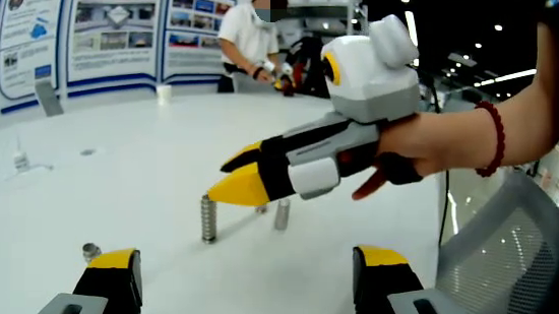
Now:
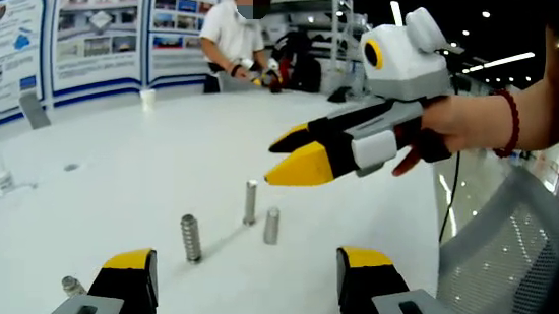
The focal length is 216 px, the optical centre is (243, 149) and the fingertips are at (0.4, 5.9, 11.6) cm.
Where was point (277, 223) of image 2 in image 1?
[288, 212]
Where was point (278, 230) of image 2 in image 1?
[288, 219]
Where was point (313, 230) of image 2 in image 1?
[321, 221]
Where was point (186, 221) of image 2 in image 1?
[206, 199]
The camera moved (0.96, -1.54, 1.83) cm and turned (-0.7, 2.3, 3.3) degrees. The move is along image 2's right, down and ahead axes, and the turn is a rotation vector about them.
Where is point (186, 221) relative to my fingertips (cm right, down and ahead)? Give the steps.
Same point in image 1: (206, 199)
Lens distortion: too large to triangulate
Depth by eye ≈ 17.6 cm
Right of the camera ≈ -4.9 cm
Down from the camera ≈ 6.2 cm
Offset = (right, down, depth) - fingertips = (-4.9, 6.2, 17.6) - (0.4, 5.9, 11.6) = (-5.3, 0.3, 6.0) cm
Between the fingers? no
